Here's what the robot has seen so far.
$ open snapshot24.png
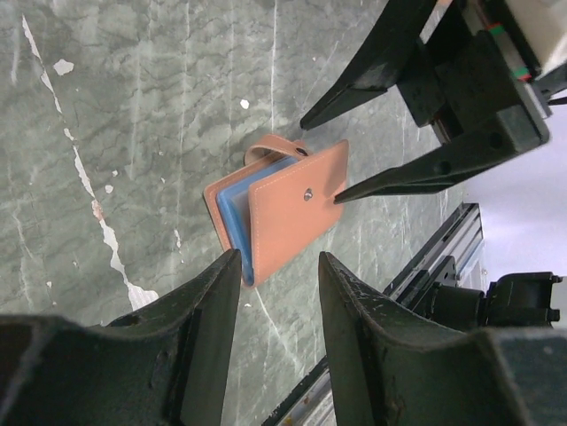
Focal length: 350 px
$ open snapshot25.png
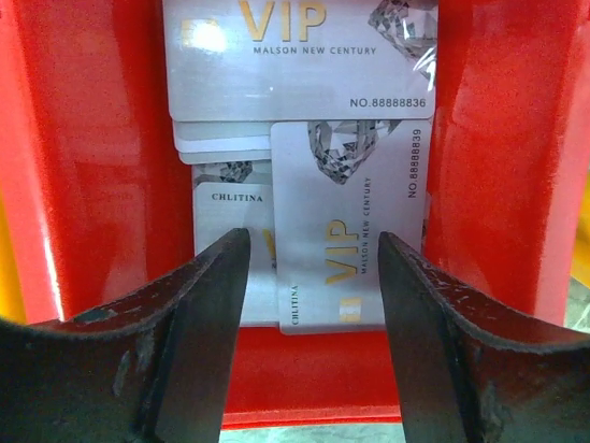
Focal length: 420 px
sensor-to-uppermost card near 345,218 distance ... 0.15m
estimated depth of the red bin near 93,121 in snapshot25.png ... 0.10m
